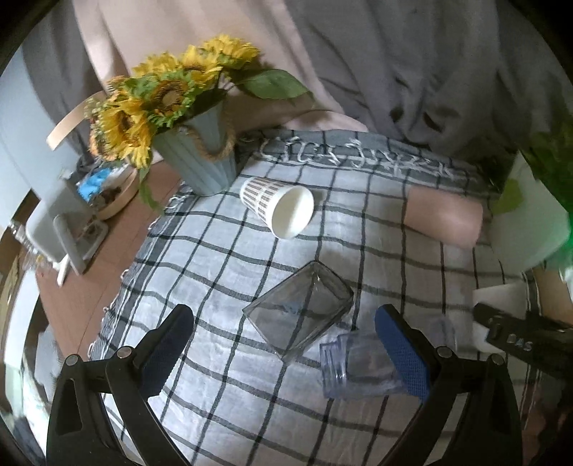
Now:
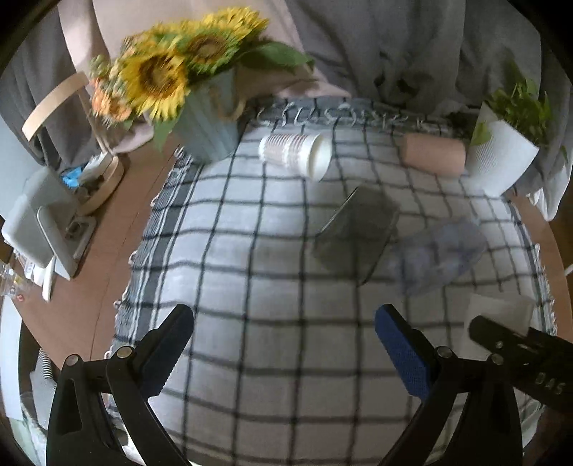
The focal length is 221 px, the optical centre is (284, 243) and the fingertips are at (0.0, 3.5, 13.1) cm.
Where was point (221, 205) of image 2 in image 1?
[197, 246]
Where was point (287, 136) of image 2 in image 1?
[265, 184]
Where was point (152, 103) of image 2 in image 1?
[131, 150]
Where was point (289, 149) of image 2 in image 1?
[260, 201]
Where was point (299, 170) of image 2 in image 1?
[267, 224]
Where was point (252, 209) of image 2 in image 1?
[220, 256]
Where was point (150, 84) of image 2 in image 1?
[127, 133]
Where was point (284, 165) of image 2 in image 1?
[258, 215]
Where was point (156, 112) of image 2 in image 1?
[135, 158]
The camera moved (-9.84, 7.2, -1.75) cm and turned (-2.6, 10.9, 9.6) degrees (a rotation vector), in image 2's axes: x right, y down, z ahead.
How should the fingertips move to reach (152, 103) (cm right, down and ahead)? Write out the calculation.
In image 1: (131, 150)
Lens distortion: too large to triangulate
Estimated depth ≈ 18.5 cm
Right of the camera ≈ -15.4 cm
Down from the camera ≈ -16.4 cm
From the fingertips = (right, down, depth) - fingertips = (-15.4, -16.4, 18.5) - (0.0, 3.5, 13.1) = (-15.4, -19.9, 5.4) cm
Would the fingertips close on that exact spot? no
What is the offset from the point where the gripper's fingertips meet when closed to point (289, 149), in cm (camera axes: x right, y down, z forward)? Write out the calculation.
In image 1: (260, 201)
Lens distortion: small
With the camera's turn undone = (260, 201) rotated by (2.6, -10.9, -9.6) degrees = (208, 197)
Disparity in x = 208 - 289 = -81 px
Pixels from centre = 208 - 284 = -76 px
Depth = (focal length * move right - pixels from centre * move ahead) / disparity = (221 * (-9.84) - (-76) * (-1.75)) / (-81) = (-2174.64 - 133) / (-81) = -2307.64 / (-81) = 28.5 cm
Right of the camera ≈ 0.7 cm
Down from the camera ≈ -12.9 cm
From the fingertips = (right, down, depth) - fingertips = (0.7, -12.9, 28.5) - (0.0, 3.5, 13.1) = (0.7, -16.4, 15.4) cm
Would the fingertips close on that exact spot? no
